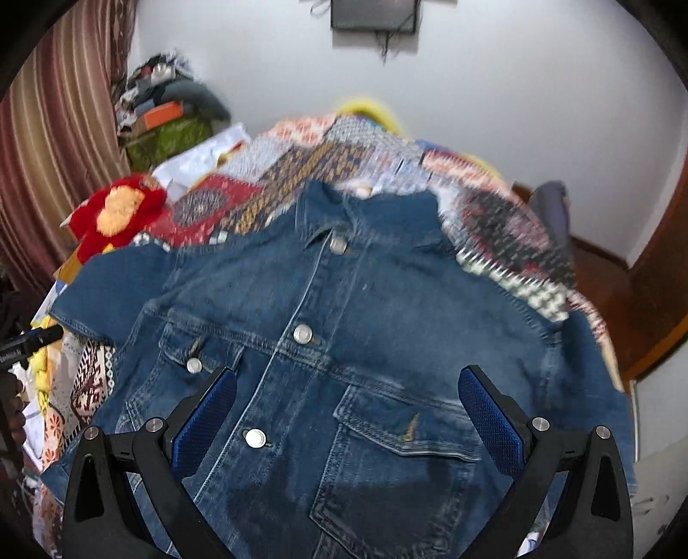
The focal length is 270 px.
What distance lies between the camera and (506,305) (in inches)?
9.93

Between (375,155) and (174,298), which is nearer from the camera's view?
(174,298)

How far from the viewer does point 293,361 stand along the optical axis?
0.23 m

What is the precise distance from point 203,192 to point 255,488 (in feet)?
1.69

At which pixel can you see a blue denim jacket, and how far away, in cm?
(327, 344), 23.8 cm

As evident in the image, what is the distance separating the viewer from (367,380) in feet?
0.74

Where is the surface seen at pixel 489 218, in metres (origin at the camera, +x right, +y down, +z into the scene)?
(0.241, -0.122, 0.389)

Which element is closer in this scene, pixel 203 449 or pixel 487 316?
pixel 203 449

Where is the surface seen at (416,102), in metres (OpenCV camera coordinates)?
(0.349, -0.951, 1.063)

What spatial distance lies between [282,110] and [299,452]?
5.379 ft

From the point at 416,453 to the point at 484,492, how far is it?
0.08m

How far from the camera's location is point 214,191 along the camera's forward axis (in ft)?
1.52

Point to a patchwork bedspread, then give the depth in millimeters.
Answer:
[300, 164], 511 millimeters

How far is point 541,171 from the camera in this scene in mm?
1069

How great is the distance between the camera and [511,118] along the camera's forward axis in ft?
3.07

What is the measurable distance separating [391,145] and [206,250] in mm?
474

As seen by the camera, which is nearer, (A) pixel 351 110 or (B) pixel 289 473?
(B) pixel 289 473

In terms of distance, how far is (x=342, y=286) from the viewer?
0.27m

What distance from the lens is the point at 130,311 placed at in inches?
10.88
